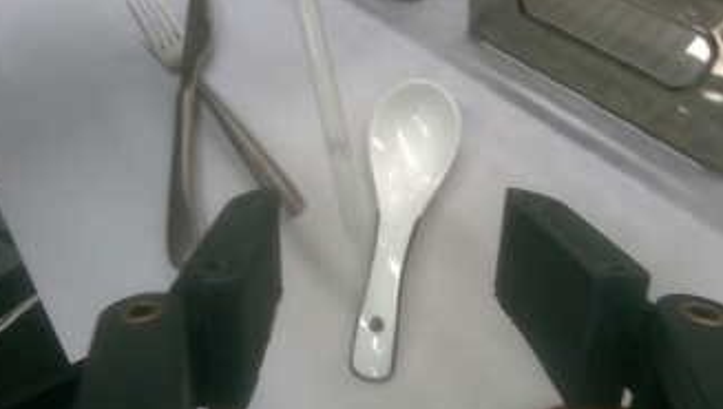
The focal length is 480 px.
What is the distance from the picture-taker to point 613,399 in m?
0.074

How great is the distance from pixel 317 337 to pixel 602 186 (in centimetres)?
14.1

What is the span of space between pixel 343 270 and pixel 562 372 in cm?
14.1

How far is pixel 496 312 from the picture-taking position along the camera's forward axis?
0.196 m

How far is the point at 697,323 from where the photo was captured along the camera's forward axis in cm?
6.5

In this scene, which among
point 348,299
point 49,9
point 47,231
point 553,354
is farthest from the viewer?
point 49,9

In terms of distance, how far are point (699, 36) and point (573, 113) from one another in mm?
68

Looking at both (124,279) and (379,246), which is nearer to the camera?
(379,246)

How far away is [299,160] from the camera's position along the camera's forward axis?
0.807 ft

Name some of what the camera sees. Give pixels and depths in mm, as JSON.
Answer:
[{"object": "white ceramic spoon", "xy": [399, 200], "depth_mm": 214}]

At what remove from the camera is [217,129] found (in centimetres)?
26.4

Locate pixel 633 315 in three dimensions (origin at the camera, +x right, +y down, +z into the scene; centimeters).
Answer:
(3.9, 1.6, 7.1)

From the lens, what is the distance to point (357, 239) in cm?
22.0

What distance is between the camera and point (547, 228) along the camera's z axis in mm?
84

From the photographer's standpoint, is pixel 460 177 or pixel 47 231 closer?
pixel 460 177

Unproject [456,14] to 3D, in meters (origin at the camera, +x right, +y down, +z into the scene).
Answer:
(0.055, -0.111, 0.279)

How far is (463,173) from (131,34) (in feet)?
0.795

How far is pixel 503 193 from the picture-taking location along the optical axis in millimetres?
221
